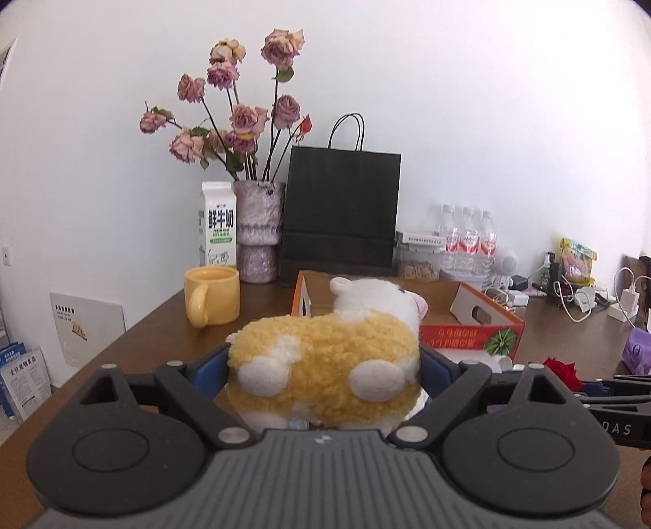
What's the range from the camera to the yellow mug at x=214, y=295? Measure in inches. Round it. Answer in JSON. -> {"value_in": 18}
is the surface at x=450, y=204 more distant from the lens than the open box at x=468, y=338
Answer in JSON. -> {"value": true}
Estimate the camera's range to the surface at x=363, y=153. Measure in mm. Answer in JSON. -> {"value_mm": 649}
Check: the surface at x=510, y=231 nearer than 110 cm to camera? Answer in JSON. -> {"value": true}
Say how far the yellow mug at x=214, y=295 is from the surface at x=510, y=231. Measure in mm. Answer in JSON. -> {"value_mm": 820}
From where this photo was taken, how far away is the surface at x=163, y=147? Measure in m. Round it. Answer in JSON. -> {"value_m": 0.74}
